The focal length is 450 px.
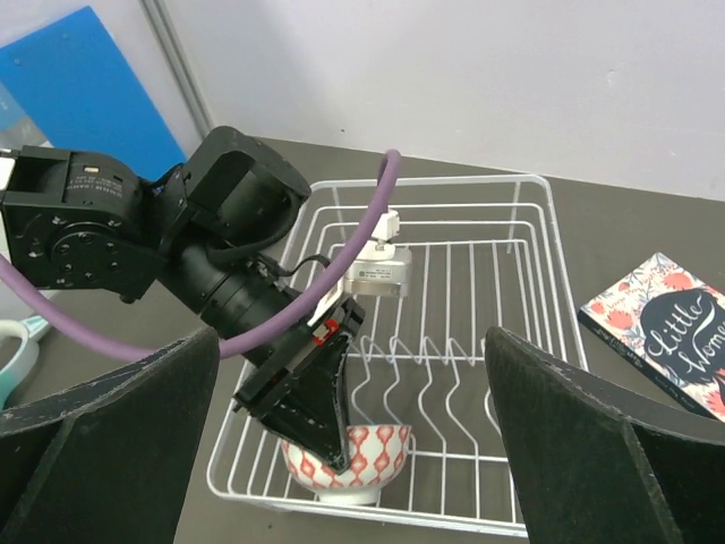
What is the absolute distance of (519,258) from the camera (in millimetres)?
613

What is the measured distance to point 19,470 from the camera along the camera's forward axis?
0.061m

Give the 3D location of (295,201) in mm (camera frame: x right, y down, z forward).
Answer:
(-42, -47, 278)

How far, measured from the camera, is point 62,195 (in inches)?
9.13

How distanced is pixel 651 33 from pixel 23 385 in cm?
92.1

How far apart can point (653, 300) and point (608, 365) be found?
0.096 meters

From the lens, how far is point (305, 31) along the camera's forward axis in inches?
28.81

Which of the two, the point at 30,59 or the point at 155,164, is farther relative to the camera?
the point at 155,164

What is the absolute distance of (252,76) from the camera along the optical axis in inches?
33.32

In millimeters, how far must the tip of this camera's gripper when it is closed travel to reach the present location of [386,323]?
424

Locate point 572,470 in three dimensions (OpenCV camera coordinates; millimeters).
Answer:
(43, 39, 89)

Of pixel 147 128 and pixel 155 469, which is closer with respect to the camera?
pixel 155 469

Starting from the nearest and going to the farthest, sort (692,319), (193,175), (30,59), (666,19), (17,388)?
(193,175), (692,319), (666,19), (17,388), (30,59)

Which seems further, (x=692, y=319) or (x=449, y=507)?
(x=692, y=319)

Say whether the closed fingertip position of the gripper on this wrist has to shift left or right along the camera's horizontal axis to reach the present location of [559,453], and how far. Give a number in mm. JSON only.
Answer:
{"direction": "right", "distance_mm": 46}

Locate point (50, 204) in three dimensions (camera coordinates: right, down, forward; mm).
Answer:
(-159, -36, 224)

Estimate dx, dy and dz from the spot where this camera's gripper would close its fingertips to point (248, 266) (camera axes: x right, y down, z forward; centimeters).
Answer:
(-7.3, -2.6, 15.0)

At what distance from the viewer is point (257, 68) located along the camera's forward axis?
828 millimetres

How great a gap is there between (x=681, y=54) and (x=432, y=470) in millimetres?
576

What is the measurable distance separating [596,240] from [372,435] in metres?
0.449

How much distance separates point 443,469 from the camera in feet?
1.433

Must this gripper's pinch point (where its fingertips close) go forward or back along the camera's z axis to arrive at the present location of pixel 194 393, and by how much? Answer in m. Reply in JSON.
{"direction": "back", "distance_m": 0.024}

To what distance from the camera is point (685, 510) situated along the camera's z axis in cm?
6.0

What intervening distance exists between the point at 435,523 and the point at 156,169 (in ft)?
2.606

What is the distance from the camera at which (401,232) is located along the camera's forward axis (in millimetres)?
682

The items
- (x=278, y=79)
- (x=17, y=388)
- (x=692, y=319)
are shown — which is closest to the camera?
(x=692, y=319)

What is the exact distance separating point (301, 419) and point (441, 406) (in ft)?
0.702
